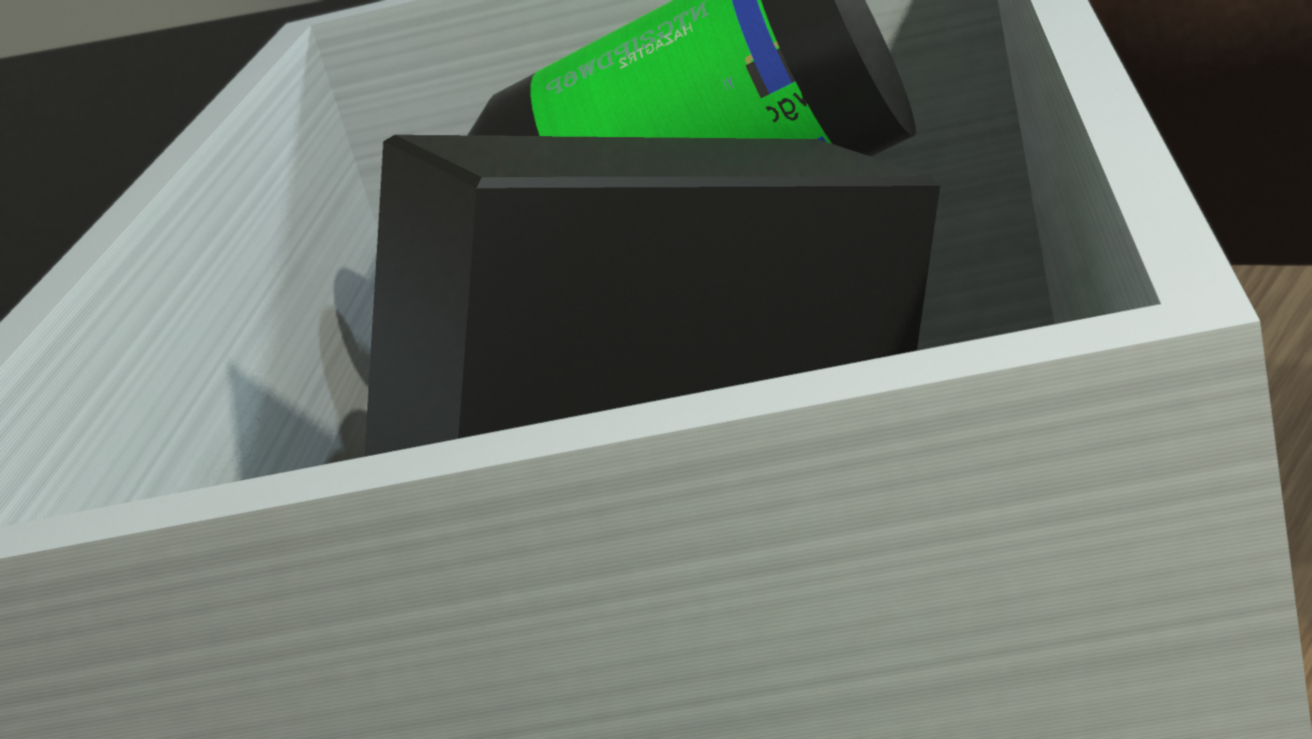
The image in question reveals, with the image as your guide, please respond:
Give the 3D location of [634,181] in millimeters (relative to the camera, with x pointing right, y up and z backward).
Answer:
(-4, 32, -319)

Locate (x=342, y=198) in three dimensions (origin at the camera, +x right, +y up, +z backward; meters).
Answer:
(-0.085, 0.046, -0.510)

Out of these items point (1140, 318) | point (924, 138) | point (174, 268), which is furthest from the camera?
point (924, 138)

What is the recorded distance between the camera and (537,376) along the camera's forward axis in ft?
1.048

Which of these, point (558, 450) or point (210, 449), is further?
point (210, 449)

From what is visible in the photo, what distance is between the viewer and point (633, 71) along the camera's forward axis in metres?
0.421

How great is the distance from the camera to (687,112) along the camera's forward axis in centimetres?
41.6

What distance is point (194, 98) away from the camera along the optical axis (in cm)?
471.3

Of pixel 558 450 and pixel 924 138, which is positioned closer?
pixel 558 450

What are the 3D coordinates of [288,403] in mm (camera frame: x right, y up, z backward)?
(-86, -8, -441)

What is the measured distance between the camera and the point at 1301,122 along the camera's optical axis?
66.72 inches

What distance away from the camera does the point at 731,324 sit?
0.336m

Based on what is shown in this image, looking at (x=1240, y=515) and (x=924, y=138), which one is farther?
(x=924, y=138)

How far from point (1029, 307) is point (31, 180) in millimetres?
4137

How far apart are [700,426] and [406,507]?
0.039 meters

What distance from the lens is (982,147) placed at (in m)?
0.513

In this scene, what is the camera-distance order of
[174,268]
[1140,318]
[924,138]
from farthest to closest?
1. [924,138]
2. [174,268]
3. [1140,318]

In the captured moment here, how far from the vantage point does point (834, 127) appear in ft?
1.360

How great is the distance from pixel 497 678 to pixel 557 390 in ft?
0.275

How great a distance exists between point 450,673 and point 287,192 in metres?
0.245

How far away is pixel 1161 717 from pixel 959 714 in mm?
26

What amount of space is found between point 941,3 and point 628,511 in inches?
11.66

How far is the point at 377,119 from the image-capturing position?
0.522 metres
